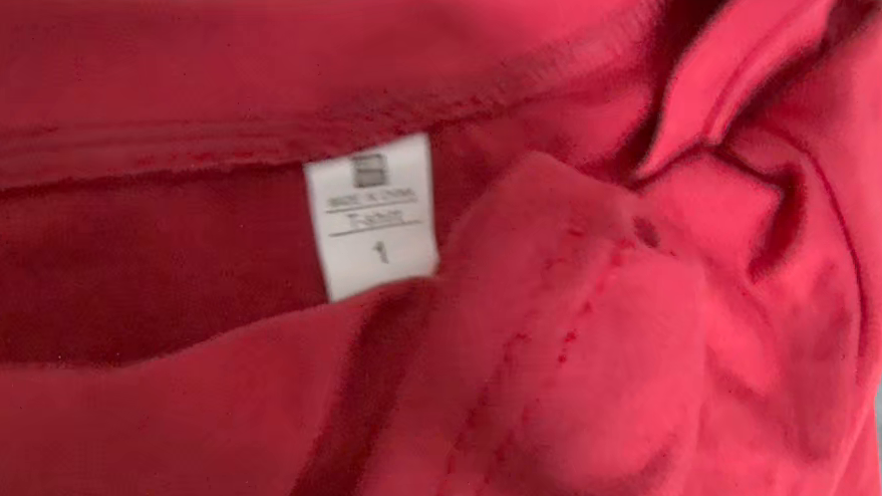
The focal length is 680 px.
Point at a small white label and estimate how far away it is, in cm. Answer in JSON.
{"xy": [369, 193], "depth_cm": 10.0}
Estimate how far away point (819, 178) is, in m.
0.139
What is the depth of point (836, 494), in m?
0.169
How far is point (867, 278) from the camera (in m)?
0.147
